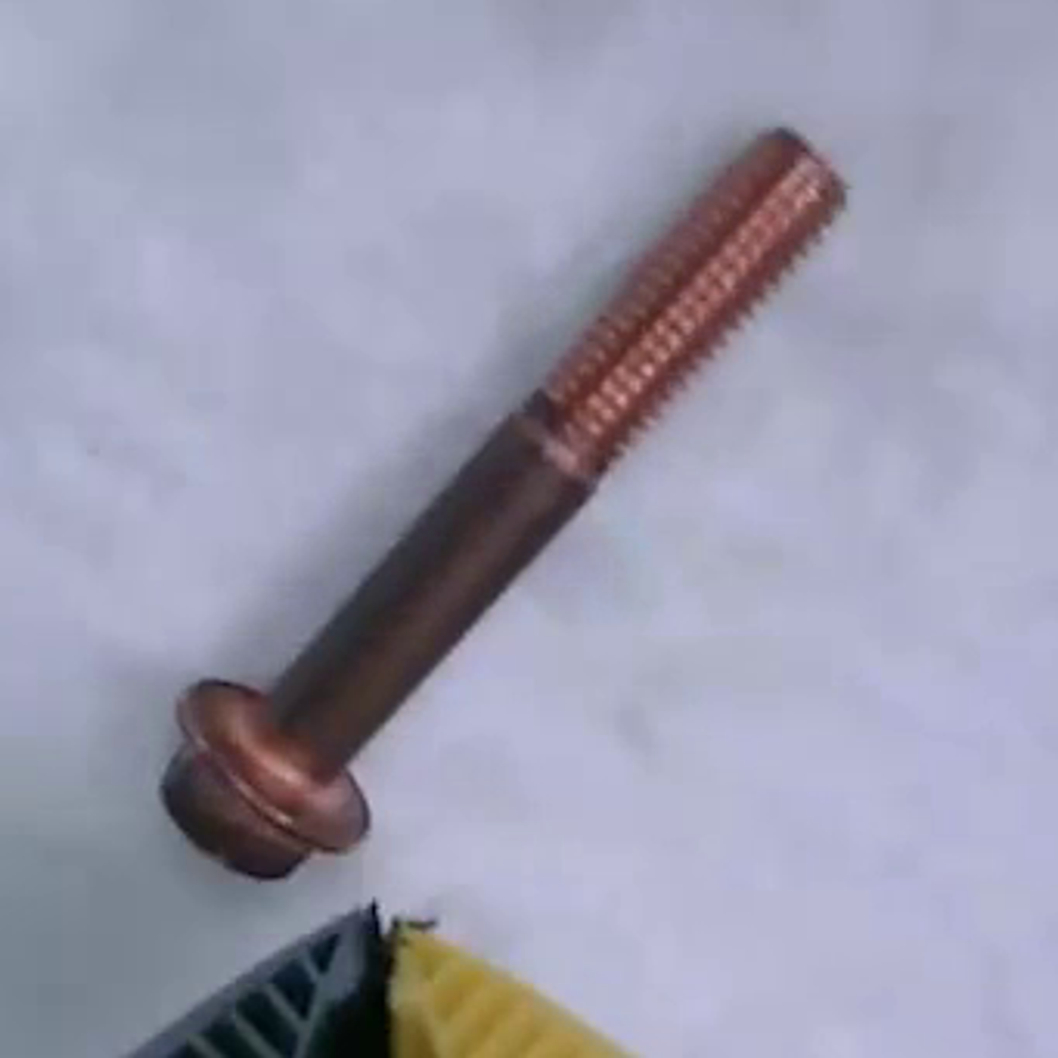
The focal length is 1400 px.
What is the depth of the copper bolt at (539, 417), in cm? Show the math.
Real span ~ 7.7 cm
Opposite edges: (208, 851), (751, 141)
Span in pixels = sqrt((751 - 208)**2 + (851 - 141)**2) = 894 px
Depth = focal length * real span / span in pixels = 1400 * 7.7 / 894 = 12.1 cm
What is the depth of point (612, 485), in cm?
12.6
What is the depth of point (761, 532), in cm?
12.8
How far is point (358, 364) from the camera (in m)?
0.121
